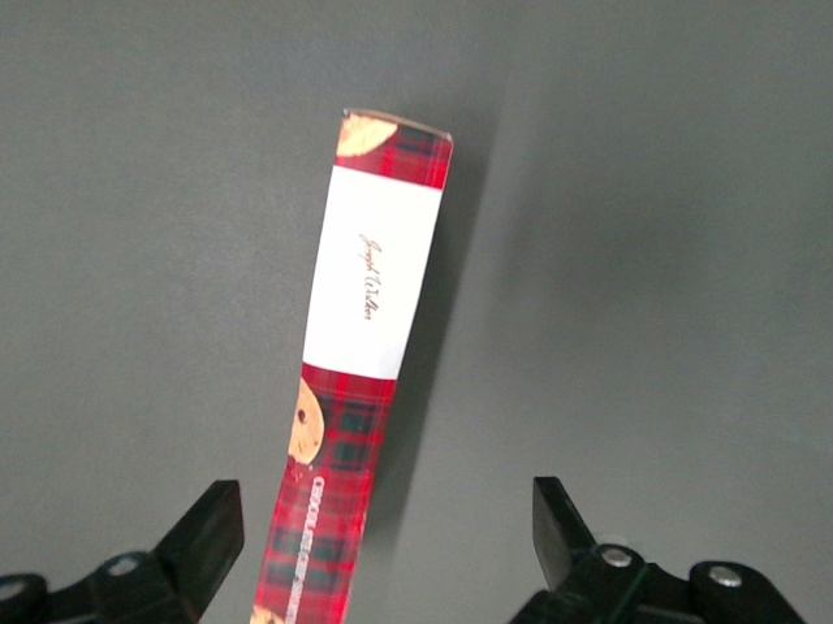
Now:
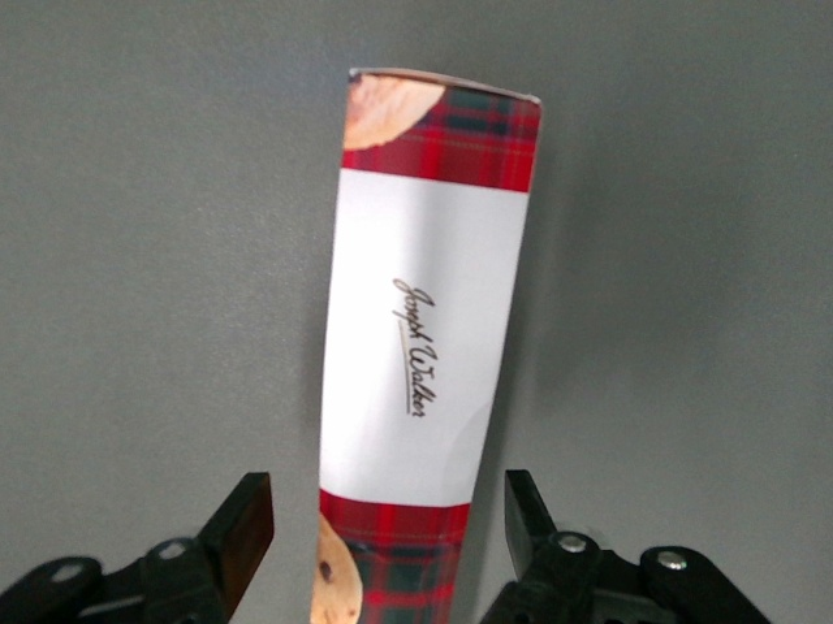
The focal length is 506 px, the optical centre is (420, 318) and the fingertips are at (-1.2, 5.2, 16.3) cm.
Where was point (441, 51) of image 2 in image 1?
[410, 91]
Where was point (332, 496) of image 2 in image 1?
[310, 366]
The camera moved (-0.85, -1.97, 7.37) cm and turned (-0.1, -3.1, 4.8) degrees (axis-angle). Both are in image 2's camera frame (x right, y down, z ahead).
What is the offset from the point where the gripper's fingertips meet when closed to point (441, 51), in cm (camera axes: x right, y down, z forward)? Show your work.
In image 1: (410, 91)
Lens distortion: small
With the camera's turn undone = (410, 91) rotated by (0.1, 3.1, -4.8) degrees = (418, 91)
Disparity in y = 91 − 51 = 40 px
Pixels from centre = 91 − 318 = -227 px
Depth = (focal length × move down − pixels from centre × move ahead) ÷ disparity = (506 × (-1.97) − (-227) × 7.37) ÷ 40 = (-996.82 − (-1672.99)) ÷ 40 = 676.17 ÷ 40 = 16.9 cm
Right of the camera = (x − centre x) × depth ÷ focal length = (441 − 420) × 16.9 ÷ 506 = 0.7 cm
Down from the camera = (y − centre y) × depth ÷ focal length = (51 − 318) × 16.9 ÷ 506 = -8.9 cm
From the fingertips = (right, down, depth) − fingertips = (0.7, -8.9, 16.9) − (-1.2, 5.2, 16.3) = (1.9, -14.1, 0.6) cm
Between the fingers? no
